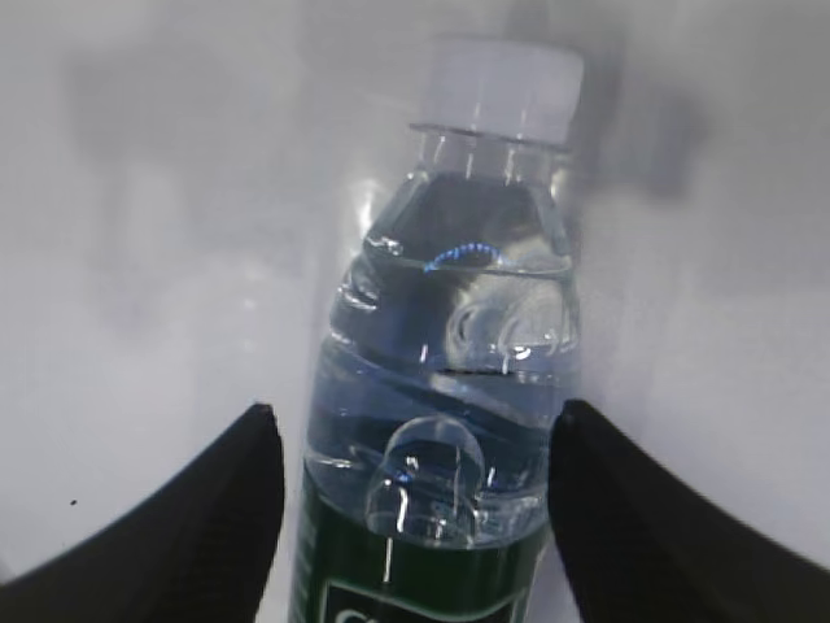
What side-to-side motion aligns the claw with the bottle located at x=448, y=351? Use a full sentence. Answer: For the fingers to line up with the bottle located at x=448, y=351, the hand should shift 0.7 centimetres right.
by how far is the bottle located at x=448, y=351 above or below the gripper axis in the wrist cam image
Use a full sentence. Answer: In the gripper's frame, the bottle located at x=448, y=351 sits relative to its pointing line, up or down, at 1.1 centimetres up.
